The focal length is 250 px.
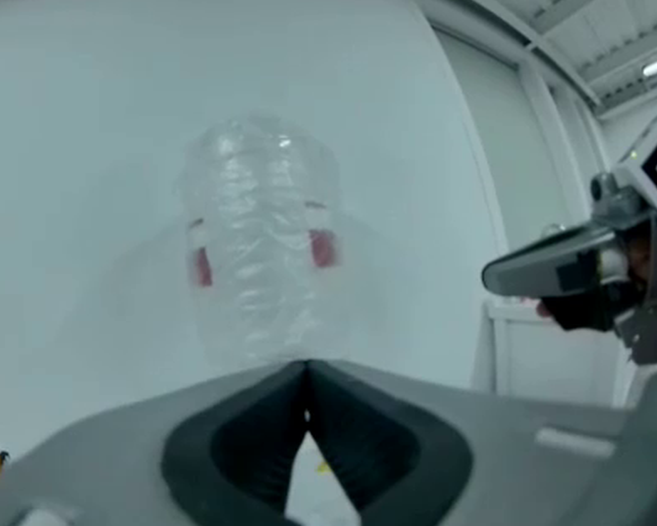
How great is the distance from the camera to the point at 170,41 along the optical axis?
0.58 meters

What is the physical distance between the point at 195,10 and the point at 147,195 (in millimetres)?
805

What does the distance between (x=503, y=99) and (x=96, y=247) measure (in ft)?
8.74

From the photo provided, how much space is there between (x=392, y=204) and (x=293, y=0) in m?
1.03

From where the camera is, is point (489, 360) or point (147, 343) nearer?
point (147, 343)

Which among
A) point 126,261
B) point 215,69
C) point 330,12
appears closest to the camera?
point 126,261

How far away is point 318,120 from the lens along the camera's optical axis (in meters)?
0.76

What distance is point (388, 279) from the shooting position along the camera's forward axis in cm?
80.3

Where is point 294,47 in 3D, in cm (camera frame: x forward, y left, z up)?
(75.5, 10.7, 80.9)

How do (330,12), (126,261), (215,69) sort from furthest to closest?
(330,12), (215,69), (126,261)

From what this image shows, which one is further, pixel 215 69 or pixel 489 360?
pixel 489 360

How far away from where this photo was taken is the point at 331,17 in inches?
33.29

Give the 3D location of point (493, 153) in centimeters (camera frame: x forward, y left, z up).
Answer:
(136.9, -103.9, 64.9)

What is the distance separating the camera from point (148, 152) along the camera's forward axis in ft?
1.81

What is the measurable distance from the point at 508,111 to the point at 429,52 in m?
1.06

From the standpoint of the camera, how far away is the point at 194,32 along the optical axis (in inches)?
24.14

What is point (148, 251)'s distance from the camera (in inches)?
21.44

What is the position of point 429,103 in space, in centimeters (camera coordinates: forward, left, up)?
(99.0, -47.3, 70.5)

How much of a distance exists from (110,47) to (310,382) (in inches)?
44.94

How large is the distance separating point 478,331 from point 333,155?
0.88 metres

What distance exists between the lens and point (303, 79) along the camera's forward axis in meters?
0.75

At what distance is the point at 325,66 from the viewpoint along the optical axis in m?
0.79

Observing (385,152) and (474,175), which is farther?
(474,175)
